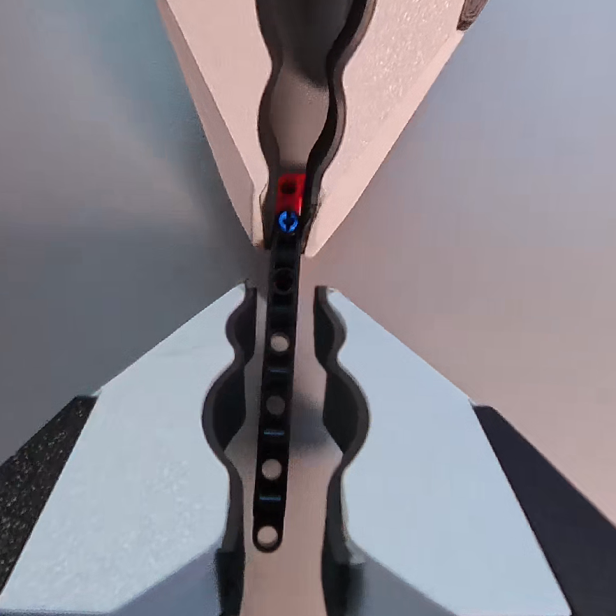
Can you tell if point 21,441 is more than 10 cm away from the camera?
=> Yes.
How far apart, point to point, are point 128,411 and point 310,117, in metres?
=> 0.120 m.
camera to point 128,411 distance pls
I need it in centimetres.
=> 9.1 cm.
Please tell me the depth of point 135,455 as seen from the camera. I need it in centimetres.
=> 8.2 cm.
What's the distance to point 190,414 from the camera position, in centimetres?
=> 9.0 cm.
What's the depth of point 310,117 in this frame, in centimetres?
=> 17.9 cm.
